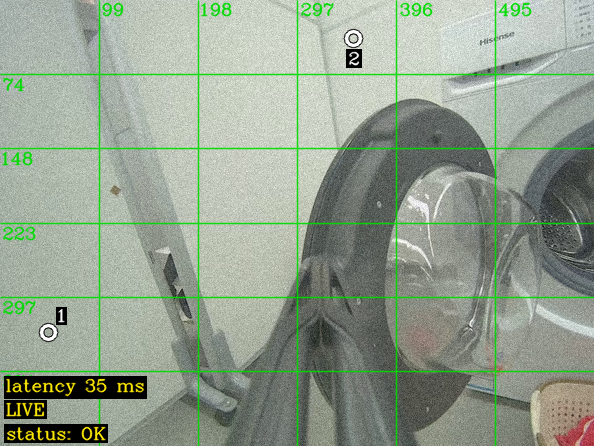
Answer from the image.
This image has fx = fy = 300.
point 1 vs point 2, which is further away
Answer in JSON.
{"answer": "point 2"}
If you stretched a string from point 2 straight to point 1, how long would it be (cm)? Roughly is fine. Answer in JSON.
{"answer_cm": 130}
